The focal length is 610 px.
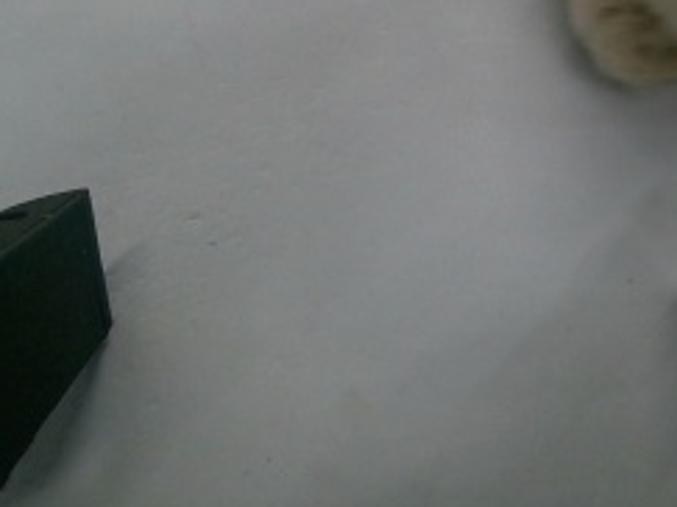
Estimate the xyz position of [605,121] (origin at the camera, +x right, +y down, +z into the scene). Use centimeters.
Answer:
(5.0, -2.5, 10.9)

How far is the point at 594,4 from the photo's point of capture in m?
0.110

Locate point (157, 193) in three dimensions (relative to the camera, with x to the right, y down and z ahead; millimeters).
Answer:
(-31, -10, 106)

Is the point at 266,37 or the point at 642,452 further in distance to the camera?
the point at 266,37

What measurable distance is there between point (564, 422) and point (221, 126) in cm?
7.6

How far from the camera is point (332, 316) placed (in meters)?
0.097

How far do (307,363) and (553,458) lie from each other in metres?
0.039

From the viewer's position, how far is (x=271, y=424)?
0.091m

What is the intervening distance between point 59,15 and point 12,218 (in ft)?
0.206

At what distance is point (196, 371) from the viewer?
0.309 feet

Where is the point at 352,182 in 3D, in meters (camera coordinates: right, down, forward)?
(0.003, -0.012, 0.106)

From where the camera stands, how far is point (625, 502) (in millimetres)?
86

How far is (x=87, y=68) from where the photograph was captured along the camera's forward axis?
11.5 centimetres

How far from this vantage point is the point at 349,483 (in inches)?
3.45

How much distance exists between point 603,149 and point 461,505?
0.066 metres

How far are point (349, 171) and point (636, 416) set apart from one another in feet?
0.198

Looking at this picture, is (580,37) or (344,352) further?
(580,37)

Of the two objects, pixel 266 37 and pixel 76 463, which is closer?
pixel 76 463

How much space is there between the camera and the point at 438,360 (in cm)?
9.4

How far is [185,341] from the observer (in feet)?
0.315
